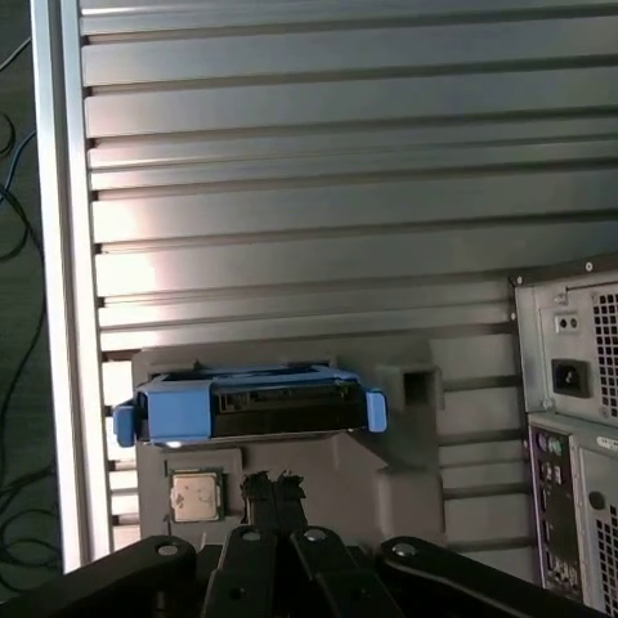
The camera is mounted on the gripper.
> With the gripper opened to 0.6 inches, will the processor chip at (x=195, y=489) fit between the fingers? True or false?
false
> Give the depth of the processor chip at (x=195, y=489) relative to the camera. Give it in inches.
13.8 inches
